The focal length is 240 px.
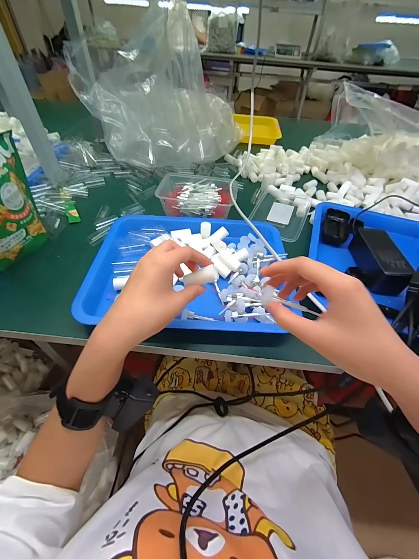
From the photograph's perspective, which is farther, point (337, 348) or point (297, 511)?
point (297, 511)

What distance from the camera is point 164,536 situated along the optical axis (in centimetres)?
21.1

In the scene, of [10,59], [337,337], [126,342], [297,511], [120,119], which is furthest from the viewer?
[120,119]

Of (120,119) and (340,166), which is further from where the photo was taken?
(340,166)

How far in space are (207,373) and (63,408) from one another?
0.354m

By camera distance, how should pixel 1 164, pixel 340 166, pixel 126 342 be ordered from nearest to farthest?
1. pixel 126 342
2. pixel 1 164
3. pixel 340 166

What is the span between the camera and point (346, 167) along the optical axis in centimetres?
71.1

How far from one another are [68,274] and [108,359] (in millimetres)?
387

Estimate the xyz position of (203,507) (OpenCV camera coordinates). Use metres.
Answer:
(-0.007, 0.266, 0.279)

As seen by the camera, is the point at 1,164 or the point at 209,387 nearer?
the point at 1,164

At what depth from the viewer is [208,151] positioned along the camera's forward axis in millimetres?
666

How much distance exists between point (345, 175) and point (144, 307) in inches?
28.60

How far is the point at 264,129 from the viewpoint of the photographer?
1.025 m

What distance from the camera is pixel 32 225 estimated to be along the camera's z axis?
0.441 metres

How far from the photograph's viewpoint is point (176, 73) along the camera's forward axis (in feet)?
2.158

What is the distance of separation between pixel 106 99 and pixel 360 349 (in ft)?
2.310

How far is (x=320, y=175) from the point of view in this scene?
0.709 meters

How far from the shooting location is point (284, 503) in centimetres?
31.7

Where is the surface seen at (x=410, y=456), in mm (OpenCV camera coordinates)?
(185, 164, 220)

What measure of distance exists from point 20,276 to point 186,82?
2.158 feet

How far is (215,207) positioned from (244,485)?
479 mm

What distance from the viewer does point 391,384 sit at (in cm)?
18.0

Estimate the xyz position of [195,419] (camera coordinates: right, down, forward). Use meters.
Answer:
(-0.026, 0.257, 0.440)
